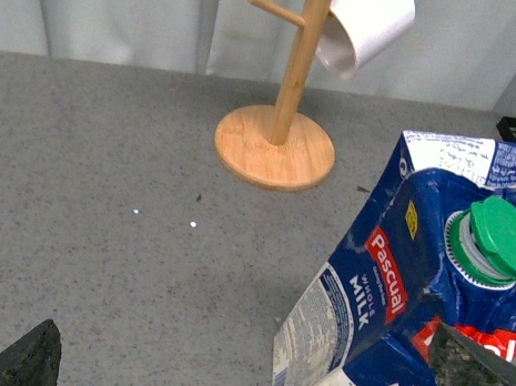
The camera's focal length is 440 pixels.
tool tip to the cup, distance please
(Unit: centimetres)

36.4 centimetres

